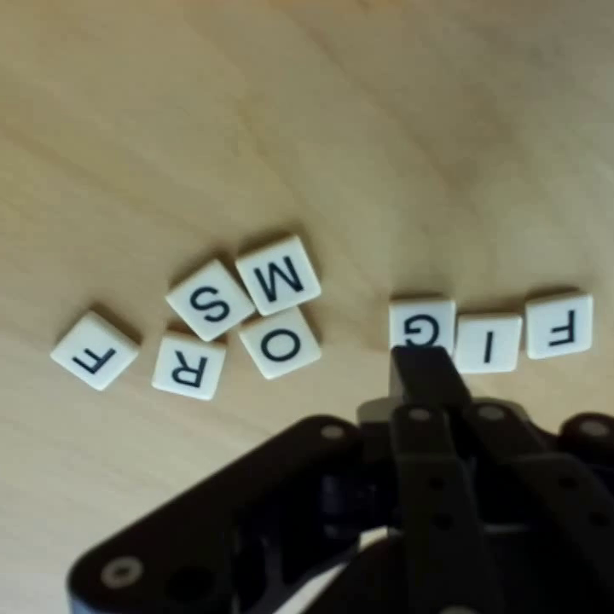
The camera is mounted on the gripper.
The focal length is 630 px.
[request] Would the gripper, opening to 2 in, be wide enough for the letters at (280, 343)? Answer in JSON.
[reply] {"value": true}
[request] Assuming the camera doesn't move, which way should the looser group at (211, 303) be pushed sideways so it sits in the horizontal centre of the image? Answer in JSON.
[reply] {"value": "right"}
